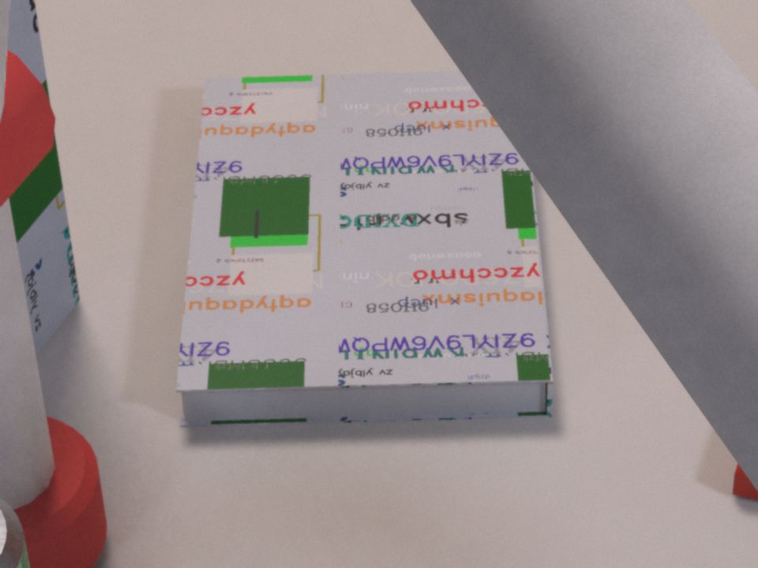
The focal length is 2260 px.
What's the depth to the book at column 360, row 256 in m?
Answer:
0.865 meters
Pixel column 73, row 136 is how far from the camera in m?
Answer:
0.962 meters
Report the depth value at pixel column 20, row 315. (Unit: m)
Answer:
0.704 meters
Going by depth from the camera, is pixel column 610, row 238 the nearer one relative to pixel column 365, row 488?
Answer:
yes
From the book at column 360, row 256, how far is pixel column 297, row 452 in m?
Answer:
0.093 meters
Estimate how far from the lens pixel column 648, row 349 is. (Unit: m)
Answer:
0.846 meters
What's the camera's distance to pixel column 577, row 313 in m?
Answer:
0.863 meters
Give me the range from the camera to pixel column 297, row 452. (Unit: m)
Answer:
0.809 meters
